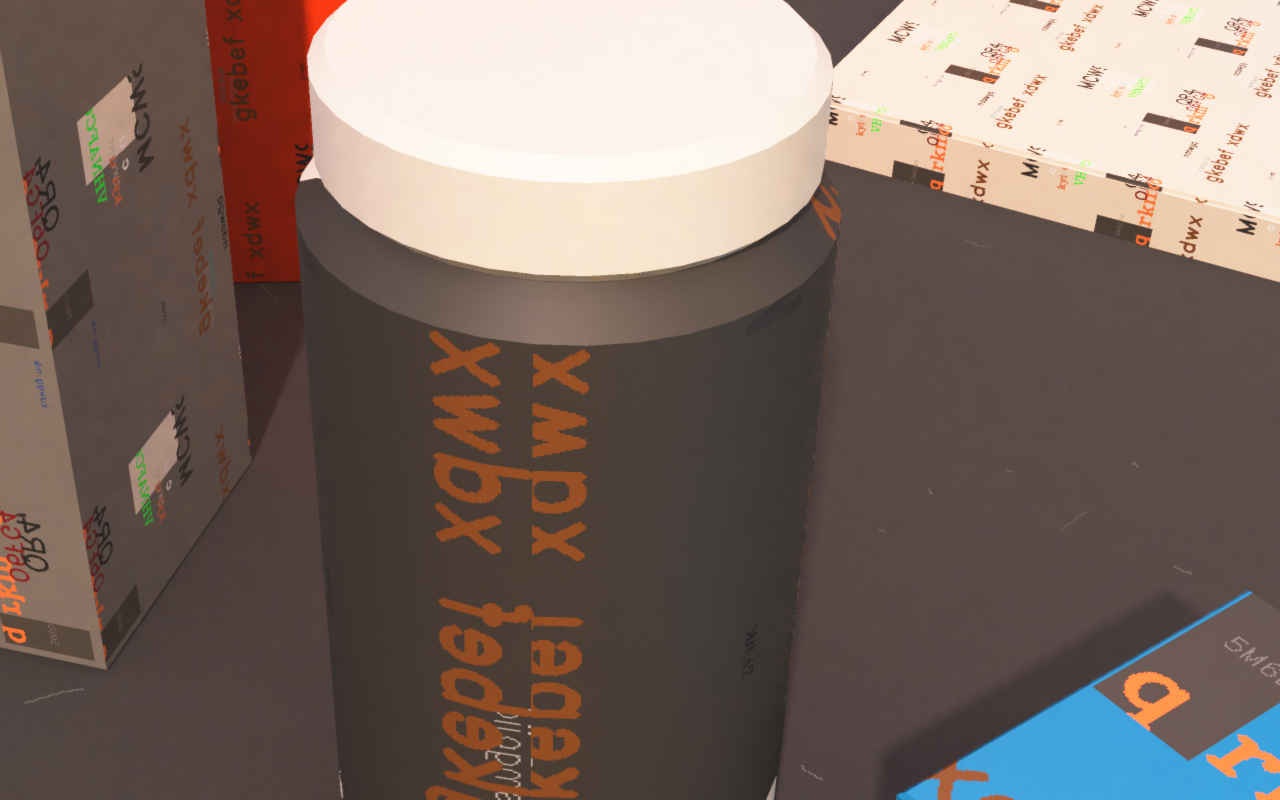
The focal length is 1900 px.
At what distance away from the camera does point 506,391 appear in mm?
204

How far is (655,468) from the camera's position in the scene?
211 mm

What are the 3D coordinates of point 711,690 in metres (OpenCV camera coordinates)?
(0.009, 0.036, 0.237)

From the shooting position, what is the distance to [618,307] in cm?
20.1

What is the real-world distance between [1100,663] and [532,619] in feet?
0.471

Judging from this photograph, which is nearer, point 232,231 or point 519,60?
point 519,60

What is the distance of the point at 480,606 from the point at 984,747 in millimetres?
68

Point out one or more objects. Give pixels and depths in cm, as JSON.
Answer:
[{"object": "jar", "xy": [564, 388], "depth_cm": 20.3}]

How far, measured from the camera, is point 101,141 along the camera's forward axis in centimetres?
28.5

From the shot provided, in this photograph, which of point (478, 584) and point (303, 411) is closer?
point (478, 584)

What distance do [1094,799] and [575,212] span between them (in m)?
0.101

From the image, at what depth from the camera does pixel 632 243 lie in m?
0.196

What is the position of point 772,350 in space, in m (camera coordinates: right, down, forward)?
(0.015, -0.006, 0.212)

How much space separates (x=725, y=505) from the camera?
22.0cm

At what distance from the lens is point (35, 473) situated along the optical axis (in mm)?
296

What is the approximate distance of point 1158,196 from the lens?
43.9 centimetres

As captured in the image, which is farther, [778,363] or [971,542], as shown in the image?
[971,542]

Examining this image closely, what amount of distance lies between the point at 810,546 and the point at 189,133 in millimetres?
133
